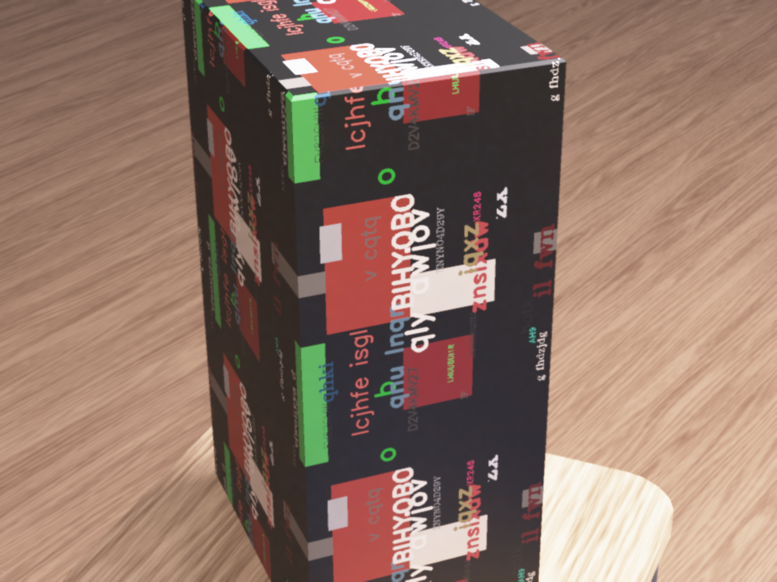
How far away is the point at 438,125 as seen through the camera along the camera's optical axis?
33.6 cm

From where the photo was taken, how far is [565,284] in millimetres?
1062

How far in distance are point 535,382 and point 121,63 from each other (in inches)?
45.73

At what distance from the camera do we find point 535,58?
0.34 meters

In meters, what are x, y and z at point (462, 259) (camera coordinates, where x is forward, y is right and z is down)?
(0.355, 0.017, -0.008)

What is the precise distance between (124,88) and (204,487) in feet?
3.28

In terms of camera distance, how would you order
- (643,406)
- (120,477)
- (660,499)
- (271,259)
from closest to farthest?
1. (271,259)
2. (660,499)
3. (120,477)
4. (643,406)

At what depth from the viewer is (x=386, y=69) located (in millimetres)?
335

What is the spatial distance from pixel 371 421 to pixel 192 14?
0.12 meters

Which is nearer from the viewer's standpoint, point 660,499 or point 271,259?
point 271,259

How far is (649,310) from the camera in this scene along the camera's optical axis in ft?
3.37

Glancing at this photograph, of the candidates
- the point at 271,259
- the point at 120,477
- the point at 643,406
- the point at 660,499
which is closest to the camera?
the point at 271,259

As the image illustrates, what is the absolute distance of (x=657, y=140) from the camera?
1.29 meters

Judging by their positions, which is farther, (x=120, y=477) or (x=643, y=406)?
(x=643, y=406)

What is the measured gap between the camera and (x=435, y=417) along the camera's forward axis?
1.222ft

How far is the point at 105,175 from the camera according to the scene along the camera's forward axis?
48.57 inches

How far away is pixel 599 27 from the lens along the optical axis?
1.57m

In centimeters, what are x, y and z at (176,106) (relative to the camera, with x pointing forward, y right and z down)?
(137.2, -19.3, -16.8)

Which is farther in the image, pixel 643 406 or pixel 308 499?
pixel 643 406

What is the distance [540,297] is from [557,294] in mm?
685

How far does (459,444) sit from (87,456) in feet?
1.76

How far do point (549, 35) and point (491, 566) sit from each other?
3.932 feet

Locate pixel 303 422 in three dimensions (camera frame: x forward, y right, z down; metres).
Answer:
(0.358, -0.020, 0.031)
